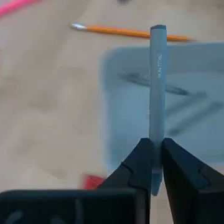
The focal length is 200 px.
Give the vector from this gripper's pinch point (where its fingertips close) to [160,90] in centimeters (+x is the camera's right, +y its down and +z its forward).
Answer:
(-0.1, -3.1, -1.1)

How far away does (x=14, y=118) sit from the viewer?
0.289 m

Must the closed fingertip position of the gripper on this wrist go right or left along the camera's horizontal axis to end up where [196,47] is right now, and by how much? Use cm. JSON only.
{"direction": "right", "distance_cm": 7.5}

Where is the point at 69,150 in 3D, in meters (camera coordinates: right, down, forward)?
(-0.056, 0.051, 0.279)

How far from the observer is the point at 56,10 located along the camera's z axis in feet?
1.019

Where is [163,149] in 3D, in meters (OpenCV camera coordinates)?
(0.024, 0.018, 0.093)

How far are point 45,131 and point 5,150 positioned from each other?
0.056m

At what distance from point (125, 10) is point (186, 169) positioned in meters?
0.296

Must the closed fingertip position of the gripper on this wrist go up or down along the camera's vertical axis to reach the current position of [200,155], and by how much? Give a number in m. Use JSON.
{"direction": "down", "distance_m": 0.041}

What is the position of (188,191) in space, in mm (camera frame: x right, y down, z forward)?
(24, 25, 61)

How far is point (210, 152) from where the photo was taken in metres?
0.264

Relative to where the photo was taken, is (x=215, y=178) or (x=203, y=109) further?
(x=203, y=109)

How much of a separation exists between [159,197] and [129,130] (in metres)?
0.099

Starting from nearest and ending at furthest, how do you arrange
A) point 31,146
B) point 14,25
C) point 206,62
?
point 206,62 < point 31,146 < point 14,25

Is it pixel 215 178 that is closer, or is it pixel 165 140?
pixel 215 178

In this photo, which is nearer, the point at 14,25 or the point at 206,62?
the point at 206,62

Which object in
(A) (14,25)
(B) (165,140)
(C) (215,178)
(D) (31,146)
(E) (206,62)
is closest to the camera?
(C) (215,178)

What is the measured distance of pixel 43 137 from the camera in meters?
0.283

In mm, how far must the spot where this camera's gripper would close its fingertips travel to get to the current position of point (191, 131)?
186

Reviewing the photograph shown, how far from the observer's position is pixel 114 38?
0.300 metres

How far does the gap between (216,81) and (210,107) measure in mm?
40

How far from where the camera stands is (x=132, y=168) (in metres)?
0.070

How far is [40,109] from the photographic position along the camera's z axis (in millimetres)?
290

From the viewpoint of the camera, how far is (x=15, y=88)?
0.295 meters

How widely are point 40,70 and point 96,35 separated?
0.095 metres

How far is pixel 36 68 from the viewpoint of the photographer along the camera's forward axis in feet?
0.979

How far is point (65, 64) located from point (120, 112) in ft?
0.346
